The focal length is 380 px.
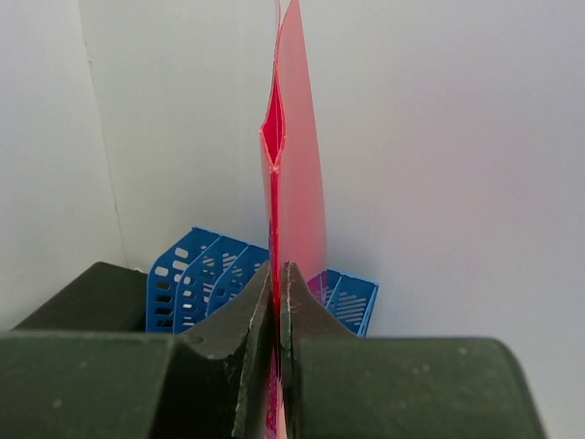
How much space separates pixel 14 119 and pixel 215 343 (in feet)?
2.648

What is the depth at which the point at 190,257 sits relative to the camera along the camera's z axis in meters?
0.624

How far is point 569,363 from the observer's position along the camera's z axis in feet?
1.437

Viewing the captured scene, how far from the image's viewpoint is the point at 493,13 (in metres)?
0.376

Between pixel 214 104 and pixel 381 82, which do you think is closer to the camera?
pixel 381 82

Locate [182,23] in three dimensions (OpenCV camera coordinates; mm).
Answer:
(-171, -307, 597)

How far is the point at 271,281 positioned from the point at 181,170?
0.655m

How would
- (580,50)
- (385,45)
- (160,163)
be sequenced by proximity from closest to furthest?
(580,50)
(385,45)
(160,163)

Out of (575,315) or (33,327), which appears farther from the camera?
(33,327)

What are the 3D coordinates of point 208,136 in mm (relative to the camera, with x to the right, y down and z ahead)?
(-146, -144, 661)

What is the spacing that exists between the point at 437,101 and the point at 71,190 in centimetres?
74.7

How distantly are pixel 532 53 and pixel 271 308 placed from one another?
40.6 centimetres

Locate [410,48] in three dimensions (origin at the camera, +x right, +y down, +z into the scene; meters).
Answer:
(0.134, -0.193, 0.428)

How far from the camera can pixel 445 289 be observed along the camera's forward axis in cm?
50.6

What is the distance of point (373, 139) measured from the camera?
49.1 centimetres

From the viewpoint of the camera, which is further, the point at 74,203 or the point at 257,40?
the point at 74,203

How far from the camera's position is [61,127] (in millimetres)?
751

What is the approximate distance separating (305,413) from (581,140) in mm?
453

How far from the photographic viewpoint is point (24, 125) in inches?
27.56

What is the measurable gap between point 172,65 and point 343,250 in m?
0.421

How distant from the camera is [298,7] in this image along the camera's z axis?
1.578ft

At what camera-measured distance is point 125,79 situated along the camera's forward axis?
0.720 metres

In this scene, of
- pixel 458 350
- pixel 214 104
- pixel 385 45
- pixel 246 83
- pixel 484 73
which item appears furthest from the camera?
pixel 214 104
